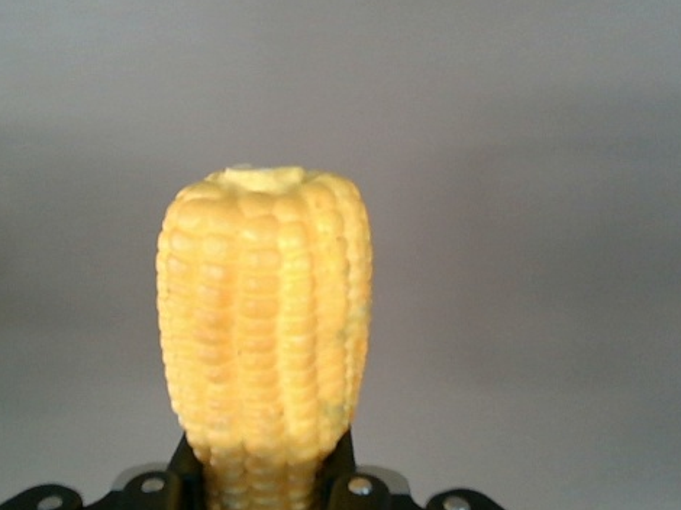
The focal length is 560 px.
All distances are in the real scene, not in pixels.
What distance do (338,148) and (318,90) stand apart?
0.038 metres

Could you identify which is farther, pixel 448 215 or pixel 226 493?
pixel 448 215

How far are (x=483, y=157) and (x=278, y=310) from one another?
266 mm

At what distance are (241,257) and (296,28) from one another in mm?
258

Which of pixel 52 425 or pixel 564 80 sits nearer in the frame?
pixel 564 80

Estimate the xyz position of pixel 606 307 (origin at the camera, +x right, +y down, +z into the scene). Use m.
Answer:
(0.178, 0.035, 0.386)

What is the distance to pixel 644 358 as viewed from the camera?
398 mm

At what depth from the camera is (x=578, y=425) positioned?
42.2 centimetres

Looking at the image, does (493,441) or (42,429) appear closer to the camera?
(493,441)

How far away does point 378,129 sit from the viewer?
0.351 m

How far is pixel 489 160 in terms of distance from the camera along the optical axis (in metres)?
0.354

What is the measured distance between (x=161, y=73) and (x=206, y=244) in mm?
273

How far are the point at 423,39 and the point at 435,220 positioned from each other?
113 mm

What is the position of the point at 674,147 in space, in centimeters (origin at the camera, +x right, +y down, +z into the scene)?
(20.1, -6.5, 34.5)

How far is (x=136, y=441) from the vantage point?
45.8 centimetres

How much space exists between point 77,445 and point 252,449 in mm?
411

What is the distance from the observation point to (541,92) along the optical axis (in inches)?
13.30

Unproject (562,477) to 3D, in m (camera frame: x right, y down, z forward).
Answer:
(0.169, 0.170, 0.440)

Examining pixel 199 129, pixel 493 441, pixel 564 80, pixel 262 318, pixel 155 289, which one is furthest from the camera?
pixel 493 441

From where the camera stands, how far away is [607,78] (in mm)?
333

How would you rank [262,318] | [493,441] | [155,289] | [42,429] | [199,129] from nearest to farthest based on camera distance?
1. [262,318]
2. [199,129]
3. [155,289]
4. [493,441]
5. [42,429]

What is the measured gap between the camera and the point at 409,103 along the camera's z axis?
1.130 ft

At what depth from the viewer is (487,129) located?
0.347 meters
